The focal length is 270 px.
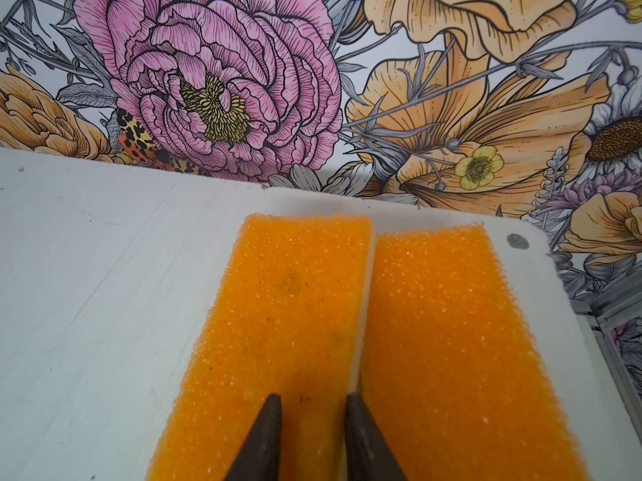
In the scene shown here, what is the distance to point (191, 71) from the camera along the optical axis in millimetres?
359

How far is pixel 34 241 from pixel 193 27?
28.1cm

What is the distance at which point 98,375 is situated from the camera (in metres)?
0.125

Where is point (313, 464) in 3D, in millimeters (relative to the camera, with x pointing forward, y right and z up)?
(82, -2, -67)

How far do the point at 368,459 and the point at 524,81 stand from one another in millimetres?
389

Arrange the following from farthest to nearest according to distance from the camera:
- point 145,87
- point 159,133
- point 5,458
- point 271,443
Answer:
point 159,133 > point 145,87 > point 5,458 > point 271,443

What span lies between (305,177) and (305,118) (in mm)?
92

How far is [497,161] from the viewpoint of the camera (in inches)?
14.85

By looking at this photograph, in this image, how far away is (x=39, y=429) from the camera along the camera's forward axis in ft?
0.363

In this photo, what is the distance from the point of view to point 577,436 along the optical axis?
0.112m

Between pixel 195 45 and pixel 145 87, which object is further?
pixel 145 87

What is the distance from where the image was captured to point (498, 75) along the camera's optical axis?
311mm

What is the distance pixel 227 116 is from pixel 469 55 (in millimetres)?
309

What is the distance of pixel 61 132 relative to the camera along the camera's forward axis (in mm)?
465

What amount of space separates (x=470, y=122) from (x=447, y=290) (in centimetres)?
30.1

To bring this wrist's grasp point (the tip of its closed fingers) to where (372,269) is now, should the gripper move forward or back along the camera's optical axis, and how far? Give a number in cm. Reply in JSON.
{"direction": "forward", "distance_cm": 4.4}

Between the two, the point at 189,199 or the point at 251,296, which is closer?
the point at 251,296

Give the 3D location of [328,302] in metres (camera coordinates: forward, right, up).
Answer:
(0.120, 0.003, -0.026)

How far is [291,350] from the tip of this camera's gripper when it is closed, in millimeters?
22

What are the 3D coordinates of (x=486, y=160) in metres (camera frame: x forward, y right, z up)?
(0.380, 0.223, 0.100)

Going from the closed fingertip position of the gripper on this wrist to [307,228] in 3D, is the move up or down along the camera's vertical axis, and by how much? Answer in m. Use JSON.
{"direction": "up", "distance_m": 0.061}

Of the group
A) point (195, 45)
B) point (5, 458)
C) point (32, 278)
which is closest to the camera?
point (5, 458)

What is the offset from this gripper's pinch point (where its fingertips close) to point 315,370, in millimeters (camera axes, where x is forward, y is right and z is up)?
(10, 2, 8)

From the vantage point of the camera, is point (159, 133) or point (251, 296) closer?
point (251, 296)

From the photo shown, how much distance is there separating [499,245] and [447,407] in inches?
4.52

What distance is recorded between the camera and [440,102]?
0.338 m

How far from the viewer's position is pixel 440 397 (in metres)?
0.099
